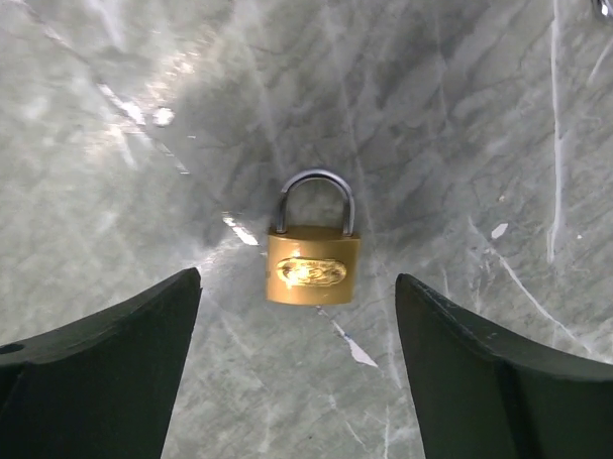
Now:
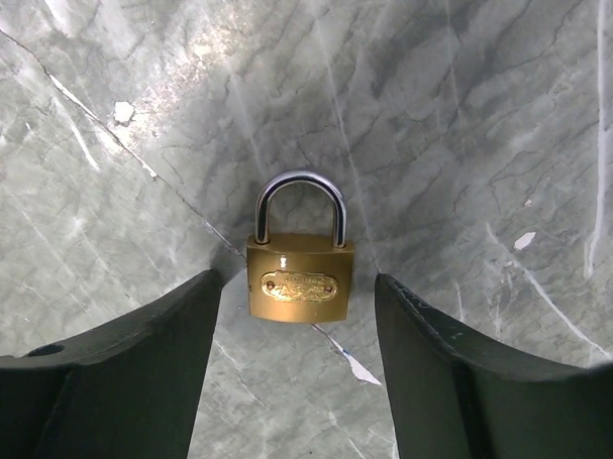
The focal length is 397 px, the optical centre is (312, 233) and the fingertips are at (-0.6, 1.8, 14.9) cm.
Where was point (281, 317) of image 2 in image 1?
[293, 300]
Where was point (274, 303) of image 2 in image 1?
[288, 287]
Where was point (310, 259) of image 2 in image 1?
[322, 247]
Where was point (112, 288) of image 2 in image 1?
[136, 278]
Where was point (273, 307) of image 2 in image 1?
[287, 291]
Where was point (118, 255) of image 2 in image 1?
[145, 247]
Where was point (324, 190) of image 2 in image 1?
[337, 186]
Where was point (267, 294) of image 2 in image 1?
[282, 279]
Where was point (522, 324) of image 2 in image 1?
[498, 305]
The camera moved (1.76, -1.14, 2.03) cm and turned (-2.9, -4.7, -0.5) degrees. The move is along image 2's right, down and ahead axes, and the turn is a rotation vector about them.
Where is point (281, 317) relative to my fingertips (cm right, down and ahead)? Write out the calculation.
Same point in image 1: (293, 300)
Lens distortion: small
Corrected for the turn = (293, 300) rotated by (2.9, 4.7, 0.5) degrees = (325, 279)
Disparity in x = 325 - 281 = 44 px
Pixels from centre = 325 - 312 = 13 px
Depth = (focal length * move right - pixels from centre * move ahead) / disparity = (397 * 1.76 - 13 * 2.03) / 44 = (698.72 - 26.39) / 44 = 672.33 / 44 = 15.3 cm
Right of the camera = (x - centre x) * depth / focal length = (281 - 312) * 15.3 / 397 = -1.2 cm
Down from the camera = (y - centre y) * depth / focal length = (317 - 233) * 15.3 / 397 = 3.2 cm
Offset = (right, down, depth) - fingertips = (-1.2, 3.2, 15.3) - (-0.6, 1.8, 14.9) = (-0.6, 1.4, 0.4) cm
Between the fingers? maybe
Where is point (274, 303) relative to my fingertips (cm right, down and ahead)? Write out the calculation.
Same point in image 1: (288, 287)
Lens distortion: small
Corrected for the turn = (288, 287) rotated by (2.9, 4.7, 0.5) degrees = (320, 267)
Disparity in x = 320 - 274 = 46 px
Pixels from centre = 320 - 312 = 8 px
Depth = (focal length * move right - pixels from centre * move ahead) / disparity = (397 * 1.76 - 8 * 2.03) / 46 = (698.72 - 16.24) / 46 = 682.48 / 46 = 14.8 cm
Right of the camera = (x - centre x) * depth / focal length = (274 - 312) * 14.8 / 397 = -1.4 cm
Down from the camera = (y - centre y) * depth / focal length = (303 - 233) * 14.8 / 397 = 2.6 cm
Offset = (right, down, depth) - fingertips = (-1.4, 2.6, 14.8) - (-0.6, 1.8, 14.9) = (-0.8, 0.8, -0.1) cm
Between the fingers? yes
